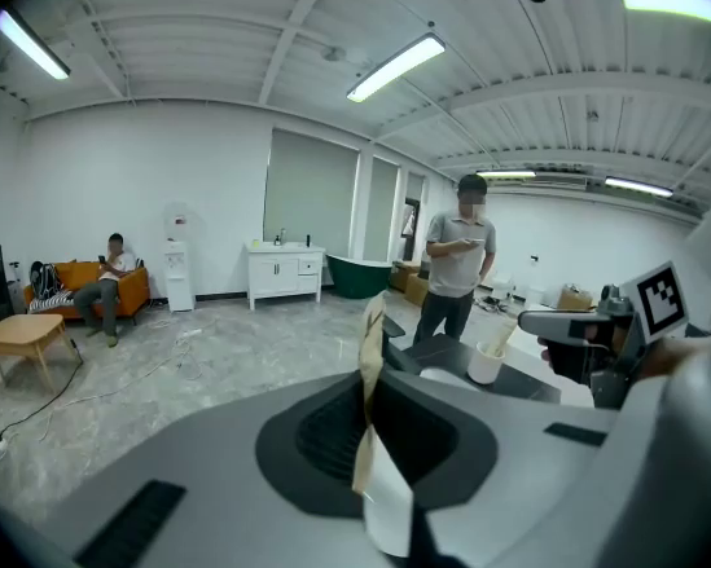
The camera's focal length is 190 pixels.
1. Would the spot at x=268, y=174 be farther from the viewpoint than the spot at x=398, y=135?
no
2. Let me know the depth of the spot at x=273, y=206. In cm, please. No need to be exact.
267 cm
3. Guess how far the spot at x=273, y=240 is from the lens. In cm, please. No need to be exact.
282 cm
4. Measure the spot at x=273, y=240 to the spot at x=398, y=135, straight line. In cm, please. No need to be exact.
281 cm
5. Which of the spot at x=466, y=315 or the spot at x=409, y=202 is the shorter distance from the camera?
the spot at x=466, y=315
